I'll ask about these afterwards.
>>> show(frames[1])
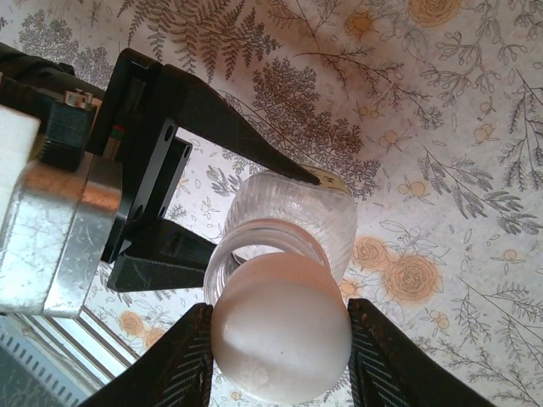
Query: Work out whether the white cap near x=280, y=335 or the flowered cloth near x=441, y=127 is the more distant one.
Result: the flowered cloth
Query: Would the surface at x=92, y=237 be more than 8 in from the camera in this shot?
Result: no
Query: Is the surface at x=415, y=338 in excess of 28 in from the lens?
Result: no
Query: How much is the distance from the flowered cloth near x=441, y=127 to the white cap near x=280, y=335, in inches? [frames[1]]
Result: 9.2 in
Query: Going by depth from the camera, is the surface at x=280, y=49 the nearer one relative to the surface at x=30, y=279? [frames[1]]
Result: no
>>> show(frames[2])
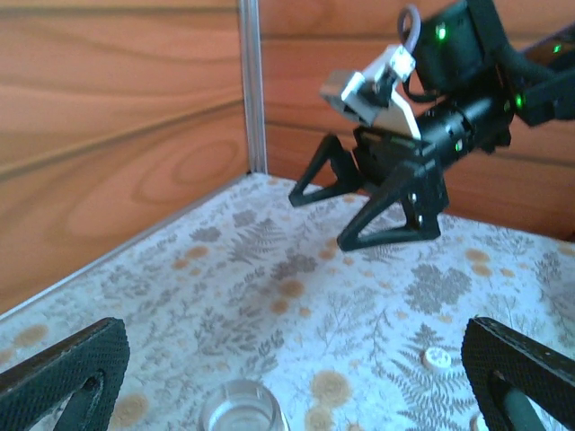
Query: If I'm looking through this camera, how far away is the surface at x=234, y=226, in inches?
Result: 27.6 in
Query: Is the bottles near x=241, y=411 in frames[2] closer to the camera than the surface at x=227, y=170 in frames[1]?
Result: yes
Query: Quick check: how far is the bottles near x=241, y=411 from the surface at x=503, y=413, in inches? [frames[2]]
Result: 3.2 in
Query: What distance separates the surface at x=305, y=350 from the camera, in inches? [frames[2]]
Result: 17.2 in
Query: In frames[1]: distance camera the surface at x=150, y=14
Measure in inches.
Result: 11.7 in
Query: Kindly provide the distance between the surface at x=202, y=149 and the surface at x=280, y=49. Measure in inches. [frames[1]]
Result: 4.4 in
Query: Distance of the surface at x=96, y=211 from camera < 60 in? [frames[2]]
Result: yes
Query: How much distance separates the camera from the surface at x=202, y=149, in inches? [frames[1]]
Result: 12.1 in
